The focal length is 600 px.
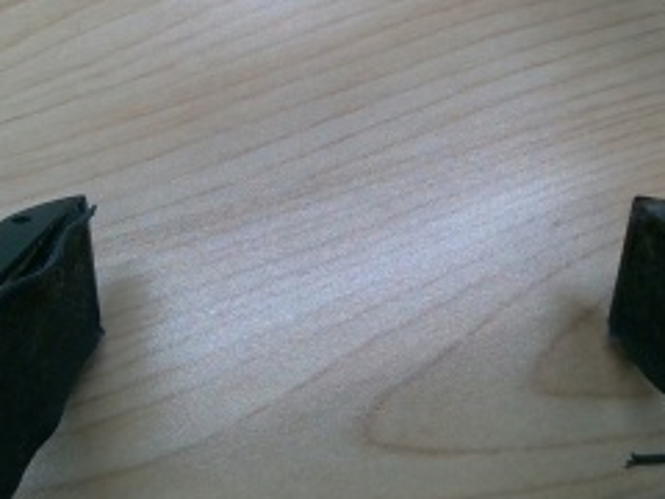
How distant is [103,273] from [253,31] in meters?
0.060

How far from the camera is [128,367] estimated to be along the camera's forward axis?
0.323 feet

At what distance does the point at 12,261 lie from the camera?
2.70 inches

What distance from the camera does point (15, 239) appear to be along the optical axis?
73mm

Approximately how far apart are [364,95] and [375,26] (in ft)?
0.061

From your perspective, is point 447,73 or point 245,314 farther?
point 447,73

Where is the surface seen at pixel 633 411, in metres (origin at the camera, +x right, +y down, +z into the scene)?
(0.047, 0.025, 0.098)

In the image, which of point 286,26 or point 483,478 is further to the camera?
point 286,26

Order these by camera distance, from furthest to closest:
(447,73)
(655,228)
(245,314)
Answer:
(447,73)
(245,314)
(655,228)

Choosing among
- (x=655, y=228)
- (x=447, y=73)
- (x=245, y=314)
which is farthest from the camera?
(x=447, y=73)

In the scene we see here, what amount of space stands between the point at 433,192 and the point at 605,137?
36mm

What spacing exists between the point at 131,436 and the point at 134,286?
0.025m

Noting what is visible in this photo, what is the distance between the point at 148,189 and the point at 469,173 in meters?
0.060

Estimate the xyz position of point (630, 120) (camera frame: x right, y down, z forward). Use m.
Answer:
(0.058, -0.025, 0.120)

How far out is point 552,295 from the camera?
106mm

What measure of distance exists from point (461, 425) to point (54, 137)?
0.091m

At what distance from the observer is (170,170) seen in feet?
0.368

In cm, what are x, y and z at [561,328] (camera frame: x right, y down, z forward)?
(3.8, 1.3, 10.3)

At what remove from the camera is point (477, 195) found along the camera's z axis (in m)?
0.113

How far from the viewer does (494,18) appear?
12.9 centimetres

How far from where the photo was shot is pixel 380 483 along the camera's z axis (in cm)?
9.3

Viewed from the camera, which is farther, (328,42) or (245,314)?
(328,42)

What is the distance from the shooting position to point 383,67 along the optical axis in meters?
0.123
